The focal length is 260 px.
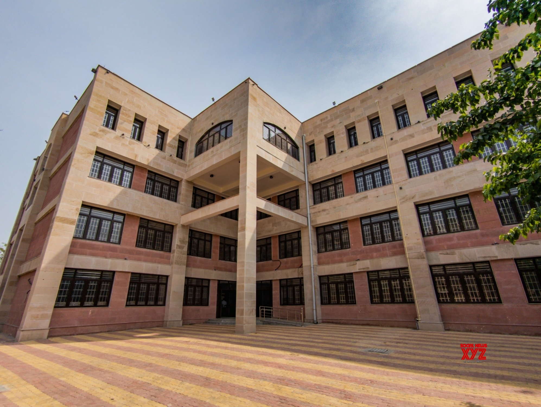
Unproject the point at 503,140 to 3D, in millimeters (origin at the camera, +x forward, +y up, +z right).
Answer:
(6328, 1501, 5586)

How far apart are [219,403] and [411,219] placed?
15331 mm

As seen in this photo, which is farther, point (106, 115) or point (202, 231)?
point (202, 231)

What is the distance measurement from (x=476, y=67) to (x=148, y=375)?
22.2 meters

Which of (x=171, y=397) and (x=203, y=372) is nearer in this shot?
(x=171, y=397)

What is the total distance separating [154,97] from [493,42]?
23.1 metres

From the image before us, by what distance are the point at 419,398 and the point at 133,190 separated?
728 inches

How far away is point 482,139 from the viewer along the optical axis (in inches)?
249

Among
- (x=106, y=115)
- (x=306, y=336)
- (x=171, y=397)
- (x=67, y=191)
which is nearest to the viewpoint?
(x=171, y=397)

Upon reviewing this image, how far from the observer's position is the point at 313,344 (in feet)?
34.5

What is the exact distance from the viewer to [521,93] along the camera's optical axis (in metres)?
6.16

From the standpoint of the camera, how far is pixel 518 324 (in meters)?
12.6

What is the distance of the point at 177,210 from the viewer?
20.1 m

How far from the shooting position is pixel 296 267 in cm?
2102

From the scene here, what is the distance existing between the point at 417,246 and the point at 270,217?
11.8 meters

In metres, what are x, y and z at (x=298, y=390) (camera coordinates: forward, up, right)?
(5.36, -3.81, 0.58)

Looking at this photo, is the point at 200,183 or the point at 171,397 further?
the point at 200,183

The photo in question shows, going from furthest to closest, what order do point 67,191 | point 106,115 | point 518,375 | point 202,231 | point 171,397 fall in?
point 202,231, point 106,115, point 67,191, point 518,375, point 171,397

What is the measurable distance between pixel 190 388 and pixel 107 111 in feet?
62.5

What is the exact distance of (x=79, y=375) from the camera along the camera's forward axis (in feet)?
21.6

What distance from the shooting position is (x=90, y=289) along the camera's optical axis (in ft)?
50.6

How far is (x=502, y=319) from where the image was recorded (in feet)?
42.7

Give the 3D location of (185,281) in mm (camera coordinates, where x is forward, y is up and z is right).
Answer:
(19703, -5831, -6358)
